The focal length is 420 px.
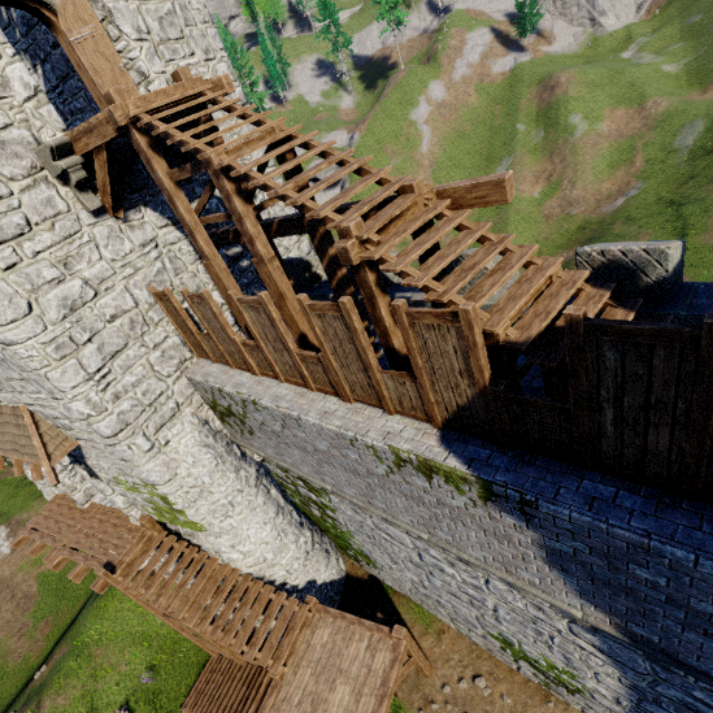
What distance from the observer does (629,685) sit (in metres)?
7.39

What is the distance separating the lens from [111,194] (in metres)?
9.42

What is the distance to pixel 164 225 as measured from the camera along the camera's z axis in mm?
11004

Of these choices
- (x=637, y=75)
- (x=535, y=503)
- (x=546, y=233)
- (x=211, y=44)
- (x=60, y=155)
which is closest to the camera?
(x=535, y=503)

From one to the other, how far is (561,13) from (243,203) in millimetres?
81017

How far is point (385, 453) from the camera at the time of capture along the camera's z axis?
6502 millimetres

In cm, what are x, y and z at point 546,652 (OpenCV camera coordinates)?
(433, 679, 900)

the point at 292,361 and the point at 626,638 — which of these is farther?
the point at 292,361

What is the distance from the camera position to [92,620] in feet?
55.8

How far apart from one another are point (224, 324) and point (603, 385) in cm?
721

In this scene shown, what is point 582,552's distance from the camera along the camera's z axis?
4.78m

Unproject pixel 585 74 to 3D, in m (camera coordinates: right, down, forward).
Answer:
(28.77, -35.16, 53.36)

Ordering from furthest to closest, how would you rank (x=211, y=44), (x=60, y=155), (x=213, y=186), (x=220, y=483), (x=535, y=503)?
(x=211, y=44) → (x=220, y=483) → (x=60, y=155) → (x=213, y=186) → (x=535, y=503)

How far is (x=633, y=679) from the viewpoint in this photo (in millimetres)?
7155

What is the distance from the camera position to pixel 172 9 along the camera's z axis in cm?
1153

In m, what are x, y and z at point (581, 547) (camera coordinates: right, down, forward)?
(2.67, 2.28, 4.74)

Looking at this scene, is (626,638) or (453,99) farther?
(453,99)

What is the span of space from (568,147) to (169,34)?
168 feet

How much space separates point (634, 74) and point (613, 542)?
219 ft

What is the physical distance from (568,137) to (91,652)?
61970 mm

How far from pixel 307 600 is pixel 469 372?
34.1ft

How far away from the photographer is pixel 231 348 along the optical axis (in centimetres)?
961

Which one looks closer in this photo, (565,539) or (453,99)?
(565,539)
